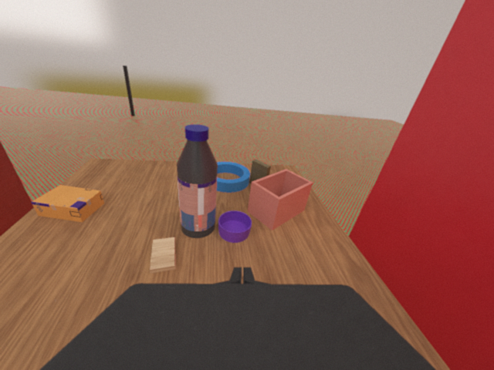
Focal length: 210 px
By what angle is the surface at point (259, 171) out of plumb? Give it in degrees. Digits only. 0
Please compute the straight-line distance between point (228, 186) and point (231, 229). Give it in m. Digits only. 0.116
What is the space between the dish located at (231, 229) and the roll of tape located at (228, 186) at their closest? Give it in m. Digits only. 0.091
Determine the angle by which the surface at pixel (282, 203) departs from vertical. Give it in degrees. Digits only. 0
